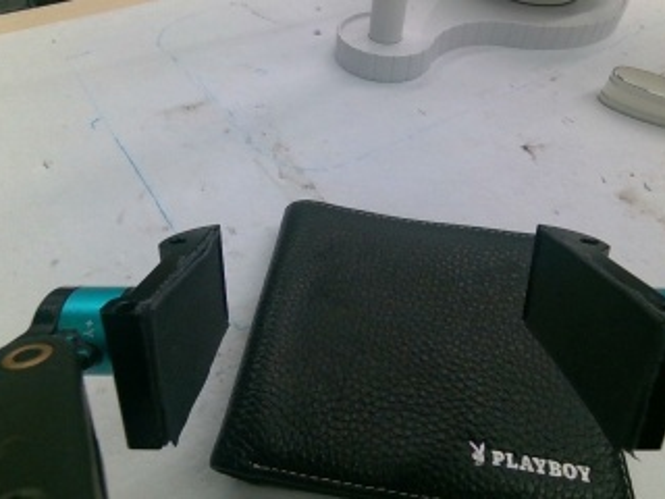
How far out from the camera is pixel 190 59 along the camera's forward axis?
0.270m

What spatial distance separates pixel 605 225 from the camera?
0.657 ft

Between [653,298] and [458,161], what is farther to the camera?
[458,161]

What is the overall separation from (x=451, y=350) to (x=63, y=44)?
0.941ft

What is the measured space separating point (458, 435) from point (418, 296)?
0.047 m

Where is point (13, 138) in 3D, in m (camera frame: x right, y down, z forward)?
(-0.156, -0.054, 0.220)

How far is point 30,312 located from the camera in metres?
0.162

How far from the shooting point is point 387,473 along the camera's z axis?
0.121 metres

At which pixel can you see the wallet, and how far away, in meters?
[395,352], 0.143 meters

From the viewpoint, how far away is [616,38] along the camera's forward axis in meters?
0.313

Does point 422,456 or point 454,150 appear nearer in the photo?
point 422,456

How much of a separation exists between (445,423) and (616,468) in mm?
48

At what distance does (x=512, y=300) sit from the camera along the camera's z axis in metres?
0.157

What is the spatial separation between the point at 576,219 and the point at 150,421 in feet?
0.638

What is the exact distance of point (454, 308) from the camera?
15.3 cm

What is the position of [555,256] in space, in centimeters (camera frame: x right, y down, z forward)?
(4.7, 0.2, 9.4)

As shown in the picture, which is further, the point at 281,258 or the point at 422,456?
the point at 281,258

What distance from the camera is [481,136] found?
0.236 metres
